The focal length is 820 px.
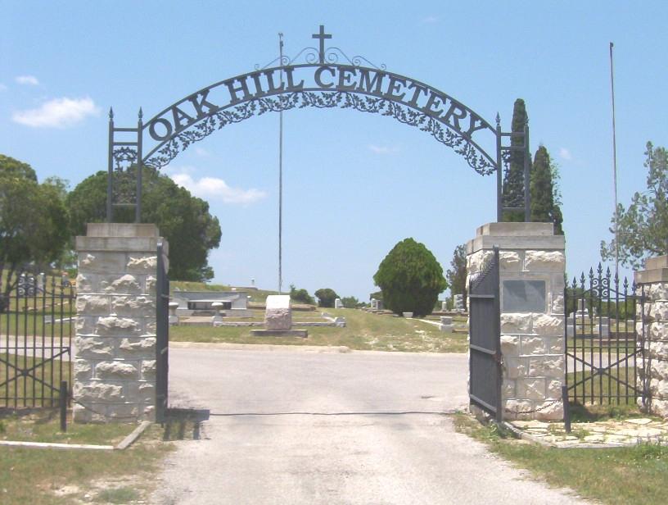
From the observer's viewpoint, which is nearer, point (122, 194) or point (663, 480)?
point (663, 480)

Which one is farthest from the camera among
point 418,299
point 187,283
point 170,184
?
point 170,184

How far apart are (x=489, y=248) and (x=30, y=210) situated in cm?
3091

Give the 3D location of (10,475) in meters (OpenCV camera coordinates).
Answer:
(-3.11, 2.14, 7.86)

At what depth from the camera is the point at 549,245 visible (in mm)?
11406

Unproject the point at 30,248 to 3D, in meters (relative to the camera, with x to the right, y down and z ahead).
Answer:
(-14.72, -0.18, 39.72)

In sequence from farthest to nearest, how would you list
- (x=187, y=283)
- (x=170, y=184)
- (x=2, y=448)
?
(x=170, y=184)
(x=187, y=283)
(x=2, y=448)

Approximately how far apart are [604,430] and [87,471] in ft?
21.1

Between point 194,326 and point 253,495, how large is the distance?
21.8 m

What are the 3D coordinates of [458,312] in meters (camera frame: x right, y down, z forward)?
(7.33, 3.54, 48.09)

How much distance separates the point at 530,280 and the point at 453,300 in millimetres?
51781

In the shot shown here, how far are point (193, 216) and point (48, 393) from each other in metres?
60.7

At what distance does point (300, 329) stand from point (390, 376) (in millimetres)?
10301

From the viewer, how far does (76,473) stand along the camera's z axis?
320 inches

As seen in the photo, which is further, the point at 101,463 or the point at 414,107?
the point at 414,107

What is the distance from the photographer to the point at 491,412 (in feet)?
36.1

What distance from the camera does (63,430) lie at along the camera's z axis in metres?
10.4

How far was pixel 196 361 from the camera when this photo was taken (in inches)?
748

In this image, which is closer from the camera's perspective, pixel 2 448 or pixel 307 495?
pixel 307 495

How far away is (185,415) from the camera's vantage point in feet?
39.4

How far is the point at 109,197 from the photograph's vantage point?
37.3ft

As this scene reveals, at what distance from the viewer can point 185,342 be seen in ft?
78.9

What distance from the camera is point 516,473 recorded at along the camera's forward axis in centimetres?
841
